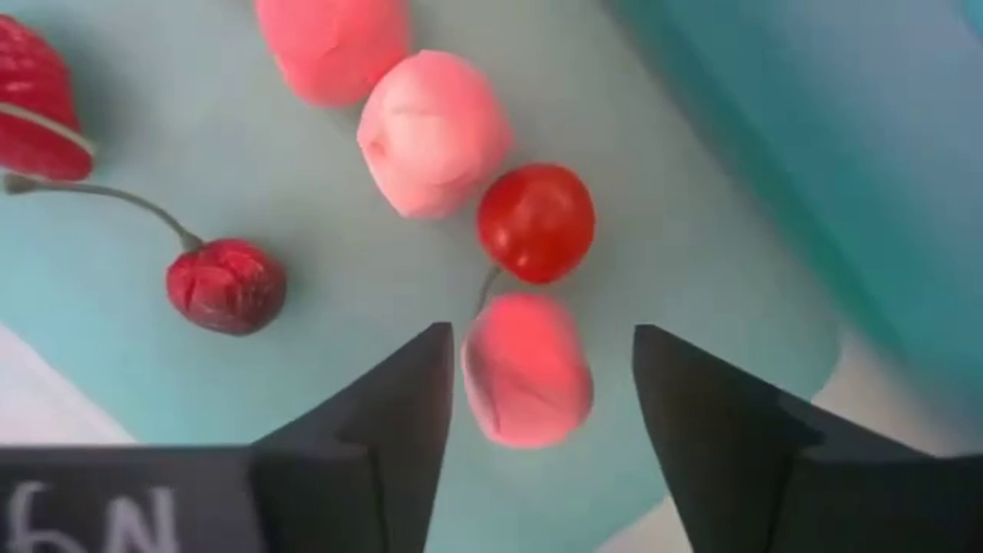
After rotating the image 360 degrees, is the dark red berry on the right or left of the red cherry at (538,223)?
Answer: left
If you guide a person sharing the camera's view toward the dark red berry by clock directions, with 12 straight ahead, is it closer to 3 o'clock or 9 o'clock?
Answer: 9 o'clock
